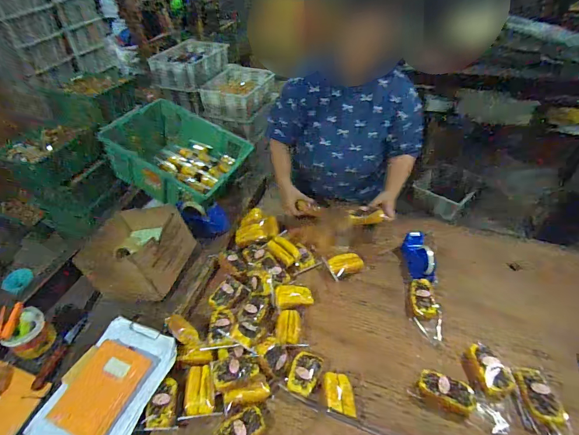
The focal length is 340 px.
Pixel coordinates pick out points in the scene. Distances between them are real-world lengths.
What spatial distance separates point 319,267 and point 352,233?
22.2 centimetres

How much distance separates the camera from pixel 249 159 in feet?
4.28

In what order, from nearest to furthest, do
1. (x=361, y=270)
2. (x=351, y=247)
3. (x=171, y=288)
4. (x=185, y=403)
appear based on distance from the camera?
(x=185, y=403) < (x=171, y=288) < (x=361, y=270) < (x=351, y=247)

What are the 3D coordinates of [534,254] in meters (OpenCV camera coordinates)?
(0.834, 0.129, 1.248)

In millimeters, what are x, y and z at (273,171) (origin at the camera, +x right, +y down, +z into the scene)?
(-66, -177, 1314)

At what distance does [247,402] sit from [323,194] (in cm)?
76.8

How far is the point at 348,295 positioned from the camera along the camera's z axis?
1.11 metres

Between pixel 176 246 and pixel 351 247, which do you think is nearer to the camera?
pixel 176 246

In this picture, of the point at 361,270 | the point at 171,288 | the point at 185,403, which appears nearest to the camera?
the point at 185,403

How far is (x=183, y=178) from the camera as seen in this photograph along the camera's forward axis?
1.26 m

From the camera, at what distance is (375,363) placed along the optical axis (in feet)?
3.33

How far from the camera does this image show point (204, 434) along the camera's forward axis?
78.0 centimetres

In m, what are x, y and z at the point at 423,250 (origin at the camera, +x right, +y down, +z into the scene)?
(0.408, 0.104, 1.092)

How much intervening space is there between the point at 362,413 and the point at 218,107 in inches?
70.65

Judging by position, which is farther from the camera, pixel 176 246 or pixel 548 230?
pixel 548 230

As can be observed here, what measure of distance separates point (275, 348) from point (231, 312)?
6.72 inches

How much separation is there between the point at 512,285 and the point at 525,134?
543 millimetres

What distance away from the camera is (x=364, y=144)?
4.226 ft

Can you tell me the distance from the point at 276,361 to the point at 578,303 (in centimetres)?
98.2

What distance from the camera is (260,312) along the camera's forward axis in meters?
0.99

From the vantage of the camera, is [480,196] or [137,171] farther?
[480,196]

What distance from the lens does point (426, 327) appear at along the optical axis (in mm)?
1011

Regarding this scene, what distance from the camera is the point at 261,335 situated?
88.5 centimetres
